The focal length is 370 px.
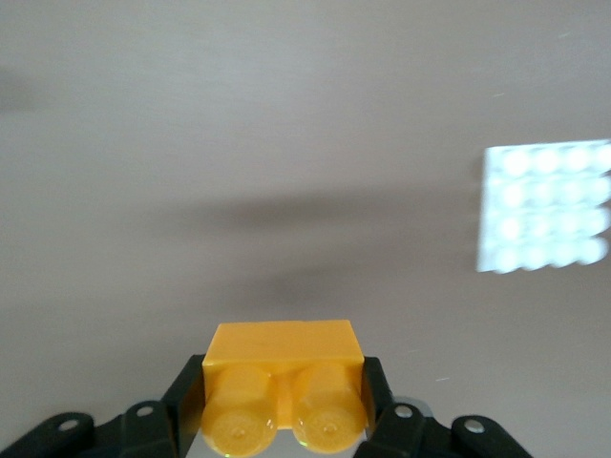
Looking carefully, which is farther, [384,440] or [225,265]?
[225,265]

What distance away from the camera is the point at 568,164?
0.35 meters

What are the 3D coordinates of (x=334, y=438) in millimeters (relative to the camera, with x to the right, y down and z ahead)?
(9, 70, 126)

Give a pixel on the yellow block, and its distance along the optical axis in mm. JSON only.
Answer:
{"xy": [284, 383], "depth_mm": 138}

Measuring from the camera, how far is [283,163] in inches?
13.14

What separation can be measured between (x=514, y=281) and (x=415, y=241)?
0.13m

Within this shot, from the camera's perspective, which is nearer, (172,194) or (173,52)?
(173,52)

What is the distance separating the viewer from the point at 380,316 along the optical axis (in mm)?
388

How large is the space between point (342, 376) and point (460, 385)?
358mm

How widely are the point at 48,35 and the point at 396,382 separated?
45.7 cm

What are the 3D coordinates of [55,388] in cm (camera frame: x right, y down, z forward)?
(-24.8, 15.3, 36.0)

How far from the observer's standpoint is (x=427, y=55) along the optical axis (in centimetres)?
32.6

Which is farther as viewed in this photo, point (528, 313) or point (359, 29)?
point (528, 313)

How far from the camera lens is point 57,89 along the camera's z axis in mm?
294

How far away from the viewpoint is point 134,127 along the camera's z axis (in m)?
0.31

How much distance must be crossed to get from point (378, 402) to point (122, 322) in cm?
30.7

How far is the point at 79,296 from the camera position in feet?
1.11

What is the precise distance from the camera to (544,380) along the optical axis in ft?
1.45
